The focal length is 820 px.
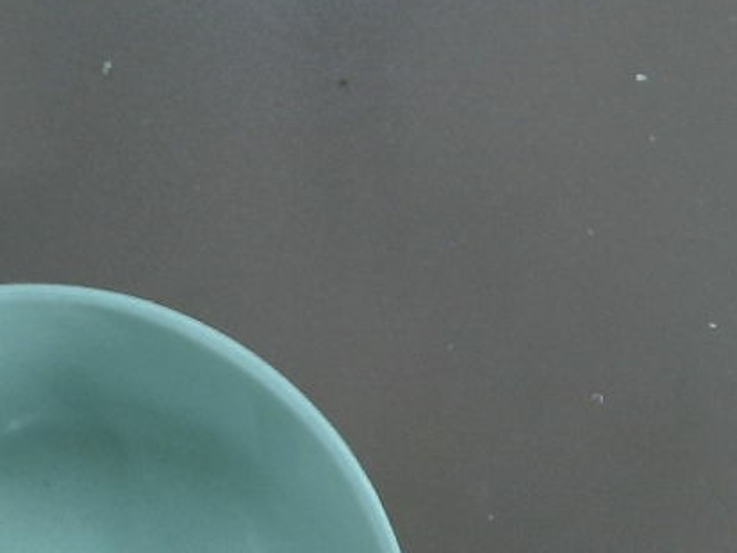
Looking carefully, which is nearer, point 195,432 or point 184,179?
point 195,432

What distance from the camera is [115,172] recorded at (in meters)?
0.200

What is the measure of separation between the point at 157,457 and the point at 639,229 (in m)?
0.130

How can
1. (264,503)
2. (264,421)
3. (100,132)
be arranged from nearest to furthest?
(264,421), (264,503), (100,132)

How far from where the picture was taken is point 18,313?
0.469 ft

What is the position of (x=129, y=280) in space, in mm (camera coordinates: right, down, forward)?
(-58, 1, 198)

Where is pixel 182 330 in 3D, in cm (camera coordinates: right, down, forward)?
(-3.3, 1.0, 14.4)

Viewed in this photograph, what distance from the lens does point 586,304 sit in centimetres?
20.9

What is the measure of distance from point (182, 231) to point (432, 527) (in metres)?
0.094

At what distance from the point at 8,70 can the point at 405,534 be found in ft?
0.492

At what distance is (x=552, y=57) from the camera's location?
0.214m

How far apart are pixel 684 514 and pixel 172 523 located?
0.406 feet

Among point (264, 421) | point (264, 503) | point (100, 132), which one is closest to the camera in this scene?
point (264, 421)

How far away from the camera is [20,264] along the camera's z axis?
0.195 metres

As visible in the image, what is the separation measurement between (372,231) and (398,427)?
49 millimetres

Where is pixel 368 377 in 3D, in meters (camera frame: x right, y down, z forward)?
(0.000, 0.025, 0.202)

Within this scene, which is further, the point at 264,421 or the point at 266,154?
the point at 266,154

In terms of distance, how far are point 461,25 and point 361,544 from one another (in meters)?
0.129

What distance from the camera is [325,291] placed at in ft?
0.664

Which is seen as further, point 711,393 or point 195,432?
point 711,393

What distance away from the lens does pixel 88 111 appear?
0.200 m

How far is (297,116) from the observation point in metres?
0.206

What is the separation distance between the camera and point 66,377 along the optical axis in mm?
161
